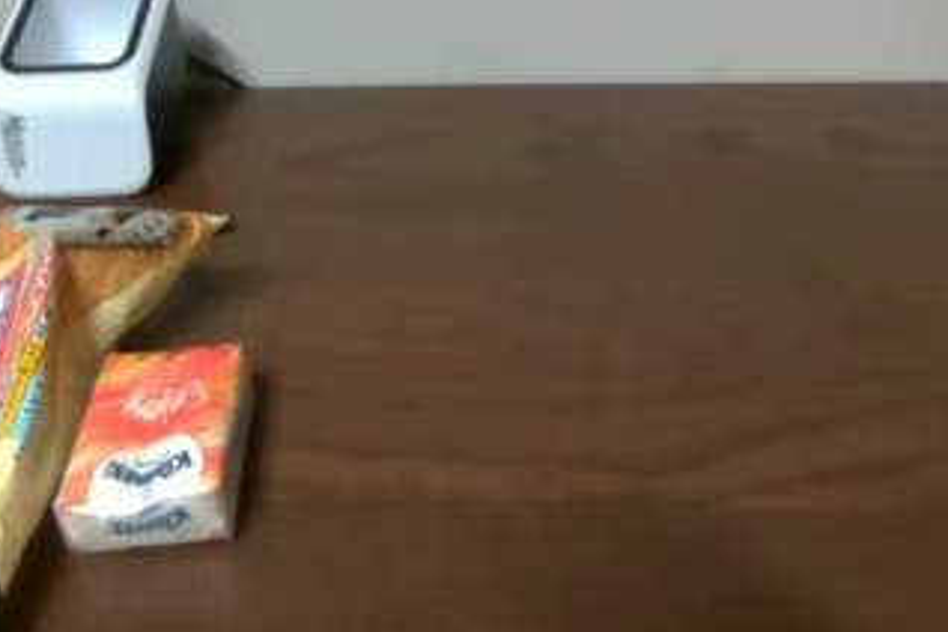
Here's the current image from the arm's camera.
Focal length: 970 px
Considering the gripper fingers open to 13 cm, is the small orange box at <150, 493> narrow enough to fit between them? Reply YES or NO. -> YES
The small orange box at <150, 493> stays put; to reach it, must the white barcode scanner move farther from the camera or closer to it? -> Closer
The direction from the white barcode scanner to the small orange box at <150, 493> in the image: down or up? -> Down
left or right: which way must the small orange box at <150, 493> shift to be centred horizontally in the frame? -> Right
